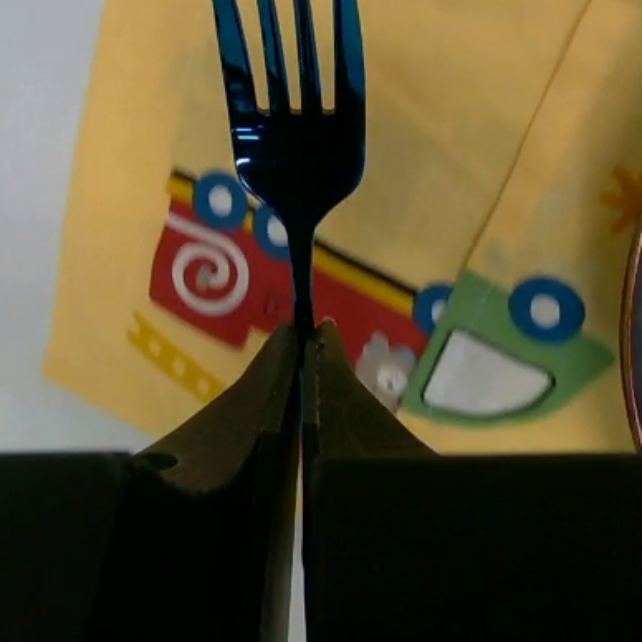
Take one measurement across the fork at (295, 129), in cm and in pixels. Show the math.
Real span ≈ 2.5 cm
Opposite edges: (233, 138), (364, 120)
Apparent span = √((364 - 233)² + (138 - 120)²) = 132 px
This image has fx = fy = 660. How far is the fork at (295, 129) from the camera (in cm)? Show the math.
Depth = focal length × real span / apparent span = 660 × 2.5 / 132 = 12.5 cm
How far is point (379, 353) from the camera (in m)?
0.20
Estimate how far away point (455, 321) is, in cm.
18.4
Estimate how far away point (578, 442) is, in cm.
18.1
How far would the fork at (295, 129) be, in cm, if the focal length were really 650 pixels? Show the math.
Depth = focal length × real span / apparent span = 650 × 2.5 / 132 = 12.3 cm
